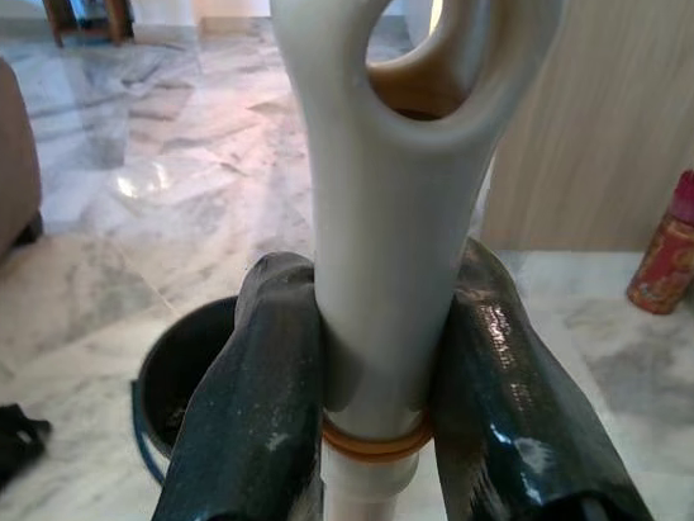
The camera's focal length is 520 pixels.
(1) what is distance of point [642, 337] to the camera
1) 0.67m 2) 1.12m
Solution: 2)
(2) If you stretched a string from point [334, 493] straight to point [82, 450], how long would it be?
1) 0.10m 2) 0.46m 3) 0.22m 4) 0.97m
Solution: 4)
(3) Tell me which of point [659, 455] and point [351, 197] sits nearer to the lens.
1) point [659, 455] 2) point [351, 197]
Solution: 2)
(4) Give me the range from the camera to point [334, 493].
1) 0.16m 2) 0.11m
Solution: 2)
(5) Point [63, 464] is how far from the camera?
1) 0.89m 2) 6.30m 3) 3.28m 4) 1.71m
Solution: 1)
